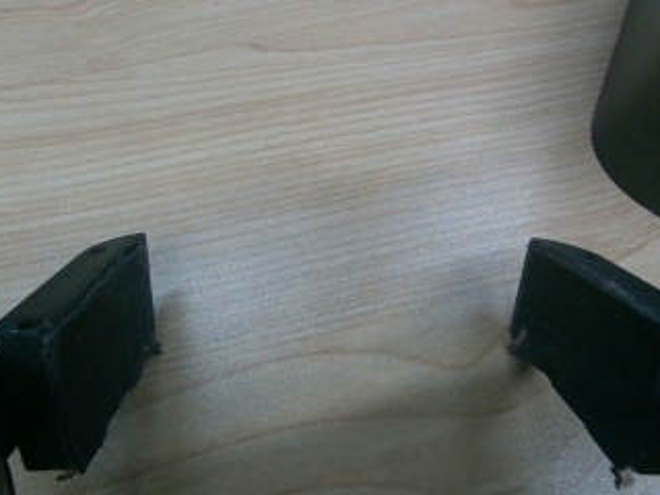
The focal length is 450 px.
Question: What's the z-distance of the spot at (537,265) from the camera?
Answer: 3.8 in

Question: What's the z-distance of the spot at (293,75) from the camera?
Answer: 6.5 in

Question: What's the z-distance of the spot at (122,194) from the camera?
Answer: 5.6 in

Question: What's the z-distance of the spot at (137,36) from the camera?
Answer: 6.4 in

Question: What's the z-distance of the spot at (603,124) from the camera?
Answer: 6.7 in

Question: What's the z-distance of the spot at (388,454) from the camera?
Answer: 5.0 in

